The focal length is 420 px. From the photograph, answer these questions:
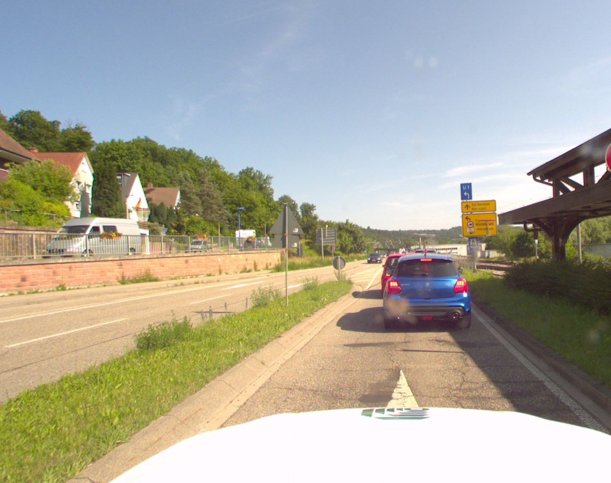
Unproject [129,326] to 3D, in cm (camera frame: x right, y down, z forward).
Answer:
(-364, 184, 1000)

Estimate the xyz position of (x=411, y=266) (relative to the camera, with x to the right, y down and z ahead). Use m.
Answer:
(2.41, 0.55, 8.97)

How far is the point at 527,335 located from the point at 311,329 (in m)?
4.07

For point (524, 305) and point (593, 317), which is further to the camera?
point (524, 305)

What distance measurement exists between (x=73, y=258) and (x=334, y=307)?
57.3ft

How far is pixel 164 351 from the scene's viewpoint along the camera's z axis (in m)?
6.26

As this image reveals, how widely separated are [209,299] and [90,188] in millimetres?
52934

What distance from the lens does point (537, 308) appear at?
8228mm

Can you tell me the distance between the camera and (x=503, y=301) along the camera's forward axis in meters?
9.40

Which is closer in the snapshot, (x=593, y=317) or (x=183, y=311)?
(x=593, y=317)

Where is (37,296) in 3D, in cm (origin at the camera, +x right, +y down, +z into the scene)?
(-913, 197, 1703)

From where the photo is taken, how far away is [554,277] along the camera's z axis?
388 inches

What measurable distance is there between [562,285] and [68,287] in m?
19.2

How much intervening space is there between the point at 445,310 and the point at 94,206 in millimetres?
61398

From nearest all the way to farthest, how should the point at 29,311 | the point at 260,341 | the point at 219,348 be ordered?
the point at 219,348
the point at 260,341
the point at 29,311

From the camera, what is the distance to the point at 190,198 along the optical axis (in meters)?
81.6

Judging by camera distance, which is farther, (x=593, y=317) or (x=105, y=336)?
(x=105, y=336)

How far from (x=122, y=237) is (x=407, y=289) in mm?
18525

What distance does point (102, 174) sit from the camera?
61796mm

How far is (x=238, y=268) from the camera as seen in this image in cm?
3248

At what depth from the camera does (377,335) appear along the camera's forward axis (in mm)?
7701

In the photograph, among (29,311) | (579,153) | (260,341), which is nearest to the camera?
(260,341)

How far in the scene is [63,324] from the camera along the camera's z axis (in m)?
10.9
